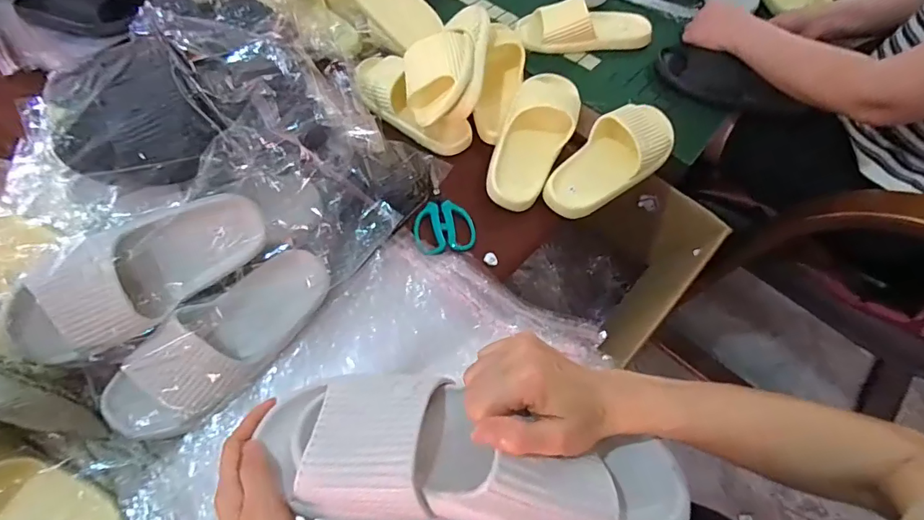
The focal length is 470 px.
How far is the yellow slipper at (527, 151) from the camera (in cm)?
71.4
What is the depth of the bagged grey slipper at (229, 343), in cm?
53.9
